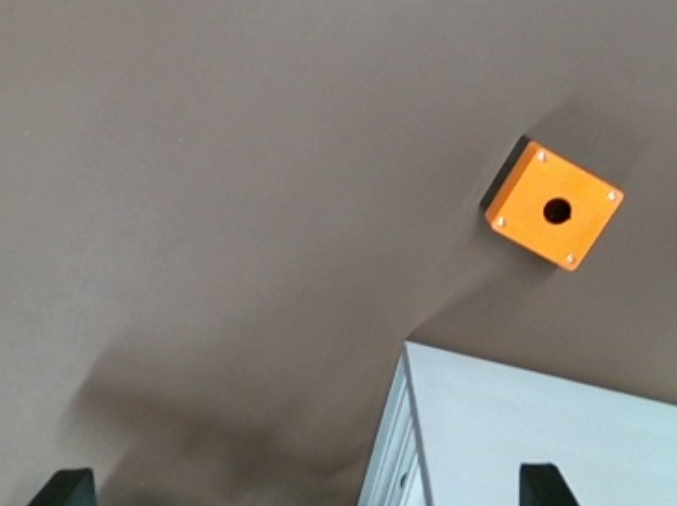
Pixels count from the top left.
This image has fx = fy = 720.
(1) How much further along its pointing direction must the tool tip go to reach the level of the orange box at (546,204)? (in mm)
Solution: The forward distance from the fingertips along the approach axis to the orange box is 391 millimetres.
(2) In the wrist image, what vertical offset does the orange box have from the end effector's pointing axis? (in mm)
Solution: For the arm to point straight at the orange box, its up/down shift in the gripper's own frame is 25 millimetres up.
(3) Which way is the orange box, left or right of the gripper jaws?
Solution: Measured against the claw, the orange box lies right.
